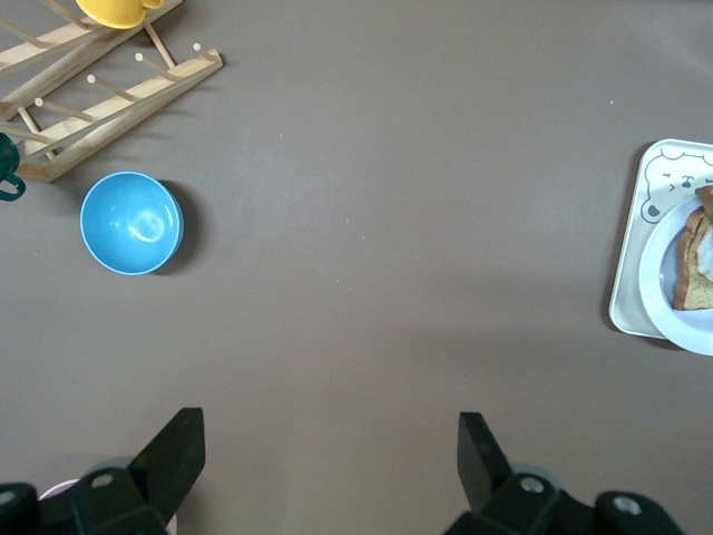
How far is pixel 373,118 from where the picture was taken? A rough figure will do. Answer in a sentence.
The camera is 0.59 metres from pixel 373,118.

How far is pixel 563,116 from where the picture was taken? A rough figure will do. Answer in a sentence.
The camera is 0.58 metres from pixel 563,116.

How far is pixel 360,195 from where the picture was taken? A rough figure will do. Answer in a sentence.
The camera is 0.60 metres from pixel 360,195.

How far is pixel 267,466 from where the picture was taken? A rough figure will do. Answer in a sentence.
The camera is 0.64 metres from pixel 267,466.

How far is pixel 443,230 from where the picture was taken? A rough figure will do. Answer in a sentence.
The camera is 0.60 metres from pixel 443,230.

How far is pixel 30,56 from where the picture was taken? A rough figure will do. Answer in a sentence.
The camera is 0.54 metres from pixel 30,56.

